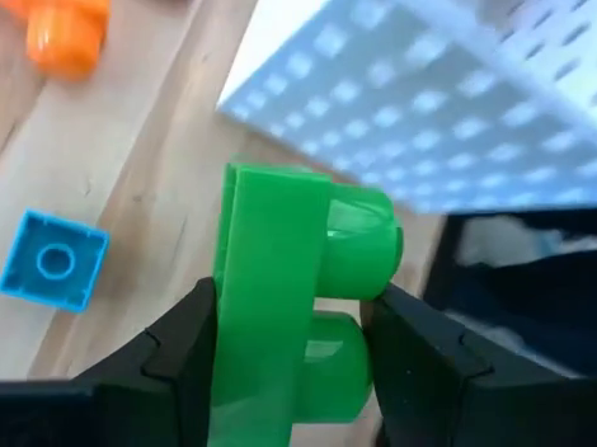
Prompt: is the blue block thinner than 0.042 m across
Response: Yes

